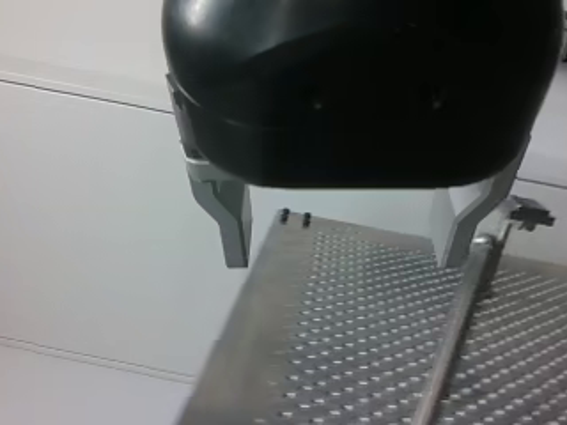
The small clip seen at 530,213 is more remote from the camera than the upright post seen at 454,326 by 10.2 inches.
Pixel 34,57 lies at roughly 55.6 inches from the camera.
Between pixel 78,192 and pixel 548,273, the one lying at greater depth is pixel 78,192.
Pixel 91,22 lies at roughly 53.9 inches from the camera.
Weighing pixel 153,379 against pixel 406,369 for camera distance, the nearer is pixel 406,369.
